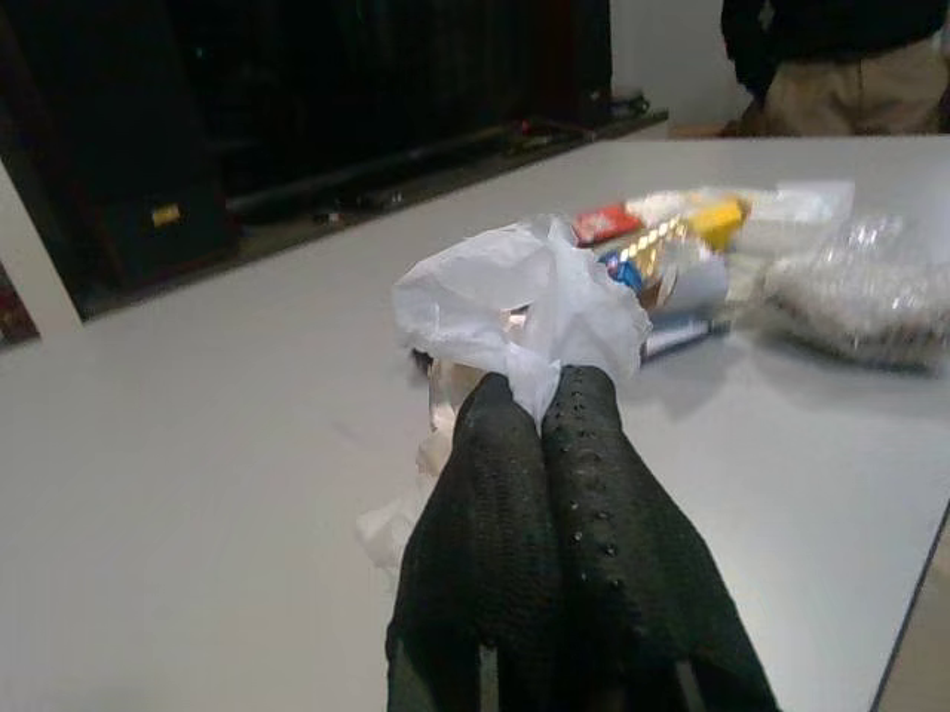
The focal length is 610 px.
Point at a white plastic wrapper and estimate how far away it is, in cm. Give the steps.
Location: (453, 303)
Edges: (446, 359), (608, 277)
Size in pixels = √((608 - 446)² + (359 - 277)²) = 182 px
Physical size ≈ 3.1 cm
Depth = focal length · physical size / size in pixels = 610 · 3.1 / 182 = 10.4 cm
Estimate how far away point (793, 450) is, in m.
0.289
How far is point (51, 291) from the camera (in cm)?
95.9
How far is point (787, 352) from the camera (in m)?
0.368
